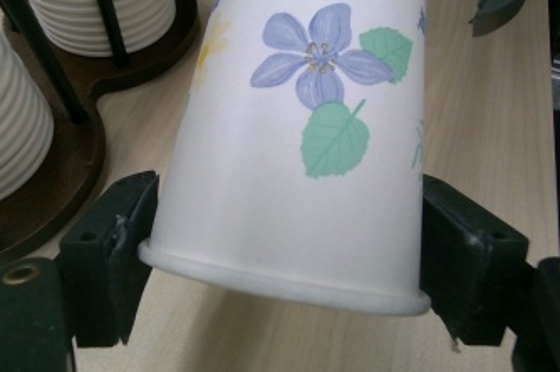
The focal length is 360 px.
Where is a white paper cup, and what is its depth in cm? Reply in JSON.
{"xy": [304, 128], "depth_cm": 6.0}
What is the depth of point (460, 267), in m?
0.069
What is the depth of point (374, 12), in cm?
6.5
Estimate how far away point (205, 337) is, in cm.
13.5
